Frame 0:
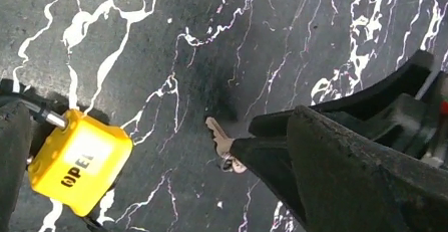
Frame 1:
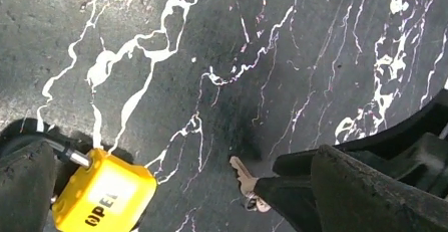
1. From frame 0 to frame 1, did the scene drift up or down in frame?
Down
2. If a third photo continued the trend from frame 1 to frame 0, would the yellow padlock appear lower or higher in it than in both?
Higher
